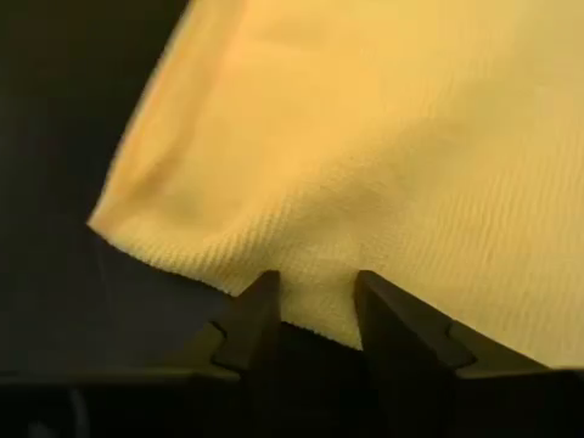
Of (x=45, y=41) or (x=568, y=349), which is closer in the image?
(x=568, y=349)

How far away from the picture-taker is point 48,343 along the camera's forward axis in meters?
0.112

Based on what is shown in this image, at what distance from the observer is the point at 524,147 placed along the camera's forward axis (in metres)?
0.126

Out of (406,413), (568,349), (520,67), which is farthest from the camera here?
(520,67)

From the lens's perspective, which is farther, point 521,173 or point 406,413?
point 521,173

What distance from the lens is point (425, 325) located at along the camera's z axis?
7.3 centimetres

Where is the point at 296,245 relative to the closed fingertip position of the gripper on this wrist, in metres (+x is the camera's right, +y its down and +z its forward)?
(-0.007, -0.013, 0.005)

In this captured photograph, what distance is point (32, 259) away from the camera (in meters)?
0.120

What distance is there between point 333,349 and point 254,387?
0.051 metres

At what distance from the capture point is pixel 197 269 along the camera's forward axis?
11.3cm

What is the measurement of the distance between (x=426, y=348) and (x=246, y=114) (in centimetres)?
9.2

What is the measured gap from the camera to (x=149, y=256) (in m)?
0.115

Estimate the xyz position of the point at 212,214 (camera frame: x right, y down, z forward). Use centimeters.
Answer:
(-2.4, -0.1, 11.9)

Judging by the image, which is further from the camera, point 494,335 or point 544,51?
point 544,51

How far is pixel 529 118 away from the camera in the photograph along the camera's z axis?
0.420ft

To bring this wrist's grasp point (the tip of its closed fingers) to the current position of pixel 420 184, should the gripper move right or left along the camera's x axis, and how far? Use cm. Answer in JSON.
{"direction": "right", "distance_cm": 3.1}

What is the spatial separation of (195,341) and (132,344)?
0.187 feet

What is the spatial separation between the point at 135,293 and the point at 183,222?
0.085 feet

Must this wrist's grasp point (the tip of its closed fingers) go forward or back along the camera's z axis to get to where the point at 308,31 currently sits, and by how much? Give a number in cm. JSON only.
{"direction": "forward", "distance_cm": 2.7}

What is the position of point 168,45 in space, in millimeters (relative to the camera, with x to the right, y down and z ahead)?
(-46, -65, 147)

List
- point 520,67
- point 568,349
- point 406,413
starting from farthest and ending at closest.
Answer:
point 520,67 → point 568,349 → point 406,413

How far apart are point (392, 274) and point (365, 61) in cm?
7.1

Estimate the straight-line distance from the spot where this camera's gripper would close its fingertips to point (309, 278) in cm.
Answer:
0.6

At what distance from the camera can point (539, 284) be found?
115 mm

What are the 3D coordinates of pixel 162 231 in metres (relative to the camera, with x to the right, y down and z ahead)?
(-0.039, 0.004, 0.118)

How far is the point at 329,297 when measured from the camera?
0.372ft
